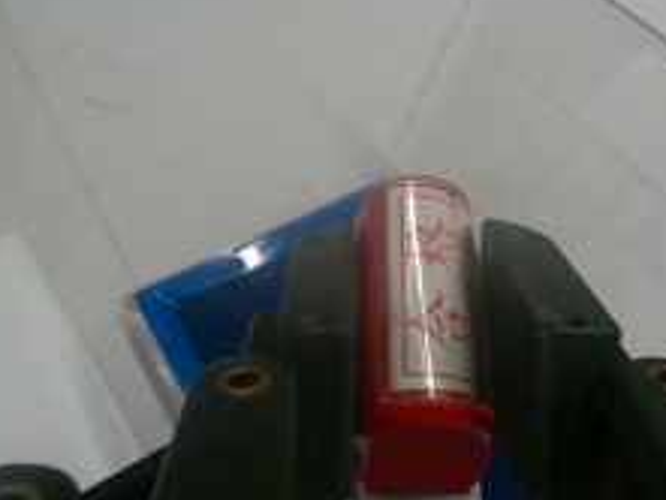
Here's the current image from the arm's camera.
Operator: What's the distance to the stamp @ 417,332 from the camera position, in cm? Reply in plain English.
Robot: The stamp @ 417,332 is at a depth of 8.6 cm.
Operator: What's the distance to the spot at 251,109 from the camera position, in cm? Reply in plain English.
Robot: The spot at 251,109 is at a depth of 25.1 cm.
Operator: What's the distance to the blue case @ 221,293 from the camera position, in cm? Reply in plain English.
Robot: The blue case @ 221,293 is at a depth of 18.5 cm.
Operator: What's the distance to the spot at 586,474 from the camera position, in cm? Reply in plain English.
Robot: The spot at 586,474 is at a depth of 7.3 cm.
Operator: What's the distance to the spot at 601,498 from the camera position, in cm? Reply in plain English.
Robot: The spot at 601,498 is at a depth of 7.1 cm.
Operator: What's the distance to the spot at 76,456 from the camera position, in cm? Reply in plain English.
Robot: The spot at 76,456 is at a depth of 17.2 cm.
